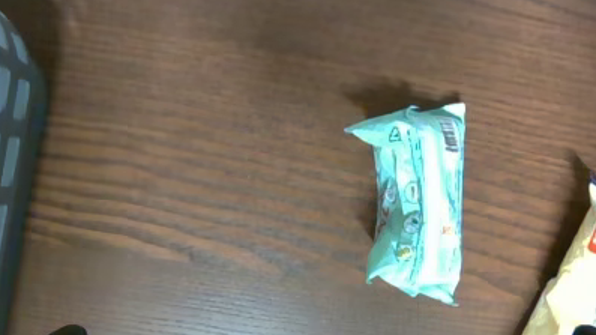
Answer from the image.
[request] Which has the larger distance to the camera, the small teal pack at x=418, y=197 or pixel x=466, y=128?
[reply] Pixel x=466, y=128.
[request] Depth estimate for pixel x=158, y=181, please.
[reply] 0.318 meters.
[request] Find the depth of pixel x=53, y=211.
[reply] 0.316 meters.
[request] How far does pixel x=152, y=36 lie from the point of view of this shot?
[reply] 0.327 meters.
[request] How much distance lies between the small teal pack at x=418, y=197 and pixel x=158, y=181, point to point?
[reply] 0.164 meters.
[request] What distance is there between pixel x=18, y=155 and pixel x=317, y=138?
[reply] 0.178 meters.
[request] Need depth of pixel x=18, y=155 from the camera.
[reply] 0.291 meters.
[request] Pixel x=152, y=36 from pixel x=466, y=128, distance?
[reply] 0.216 meters.
